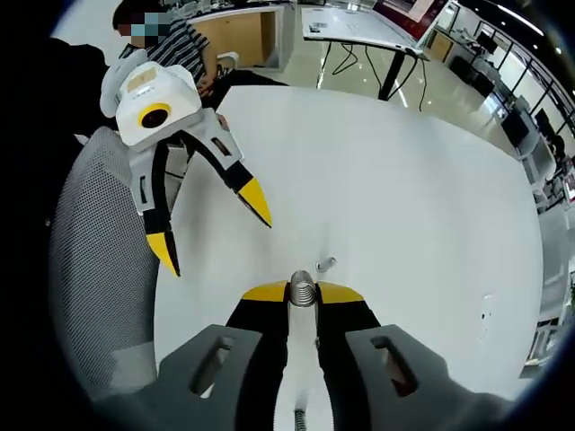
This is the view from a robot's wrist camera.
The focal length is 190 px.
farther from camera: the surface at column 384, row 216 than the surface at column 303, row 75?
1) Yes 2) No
2
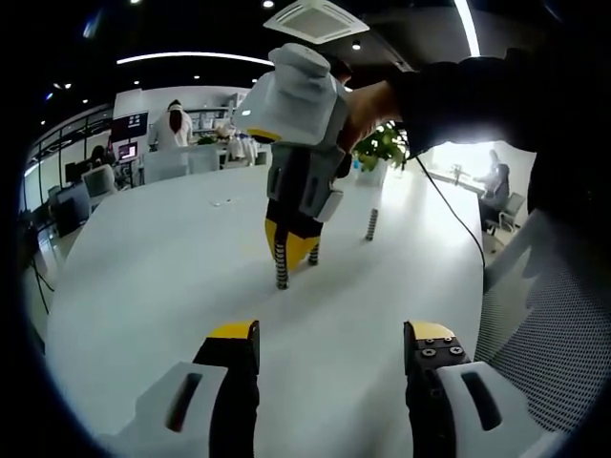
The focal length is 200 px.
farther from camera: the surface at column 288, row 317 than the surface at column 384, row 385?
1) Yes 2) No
1
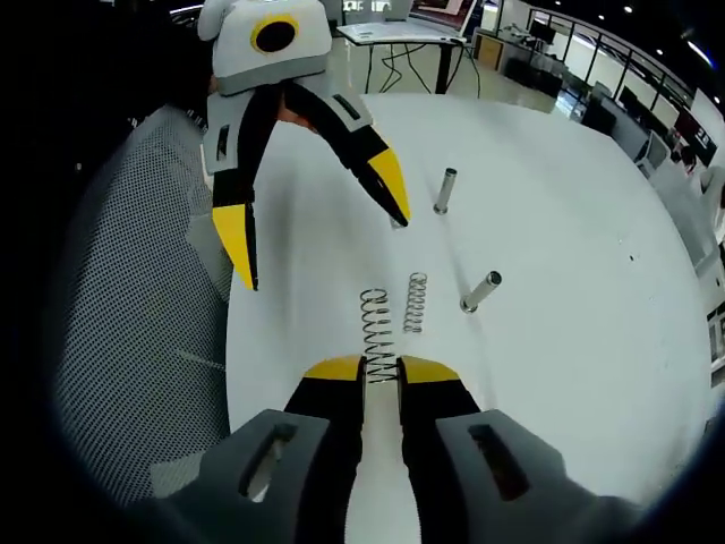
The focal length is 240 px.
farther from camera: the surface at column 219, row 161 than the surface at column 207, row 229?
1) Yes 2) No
2
